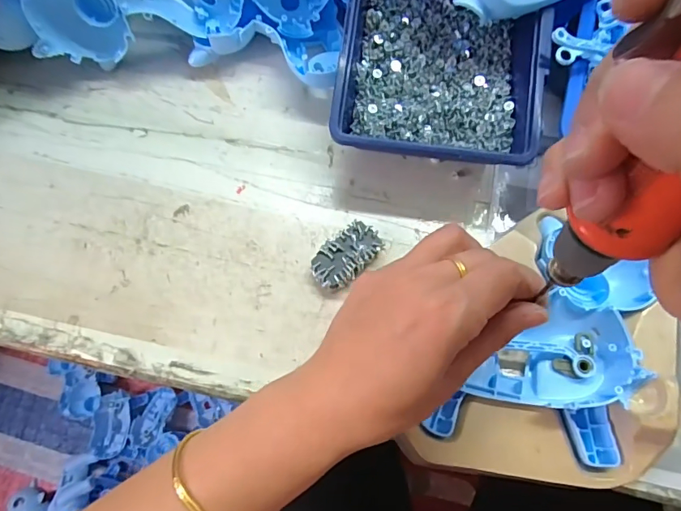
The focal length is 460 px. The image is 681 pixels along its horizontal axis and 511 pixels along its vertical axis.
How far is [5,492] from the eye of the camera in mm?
941

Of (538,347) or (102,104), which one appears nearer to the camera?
(538,347)

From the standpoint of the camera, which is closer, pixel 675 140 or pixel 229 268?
pixel 675 140

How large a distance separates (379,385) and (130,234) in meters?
0.24

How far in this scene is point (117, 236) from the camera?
348 millimetres

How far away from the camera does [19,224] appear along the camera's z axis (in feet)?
1.15

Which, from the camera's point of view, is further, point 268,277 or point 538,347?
point 268,277

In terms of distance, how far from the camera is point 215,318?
329 mm

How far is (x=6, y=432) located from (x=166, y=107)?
0.95m

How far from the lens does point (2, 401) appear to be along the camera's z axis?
98.0cm

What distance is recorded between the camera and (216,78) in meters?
0.40

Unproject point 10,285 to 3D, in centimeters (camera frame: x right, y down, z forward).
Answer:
(-24.3, 2.2, 33.8)

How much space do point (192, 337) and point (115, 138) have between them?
0.18m

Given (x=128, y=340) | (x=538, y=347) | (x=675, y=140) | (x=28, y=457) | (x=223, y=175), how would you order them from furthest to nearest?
(x=28, y=457) → (x=223, y=175) → (x=128, y=340) → (x=538, y=347) → (x=675, y=140)

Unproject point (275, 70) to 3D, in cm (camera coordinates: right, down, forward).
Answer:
(-5.7, -16.0, 39.7)

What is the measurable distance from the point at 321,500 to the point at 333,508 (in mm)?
14

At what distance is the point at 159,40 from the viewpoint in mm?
409

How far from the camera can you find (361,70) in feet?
1.13

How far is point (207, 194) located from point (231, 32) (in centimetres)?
13.5

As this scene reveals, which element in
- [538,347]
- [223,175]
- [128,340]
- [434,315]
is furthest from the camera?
[223,175]

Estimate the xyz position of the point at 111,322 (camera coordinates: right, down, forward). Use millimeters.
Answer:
(-164, 48, 328)

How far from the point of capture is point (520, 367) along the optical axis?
29.1 centimetres

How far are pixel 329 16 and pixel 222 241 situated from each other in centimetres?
20.9
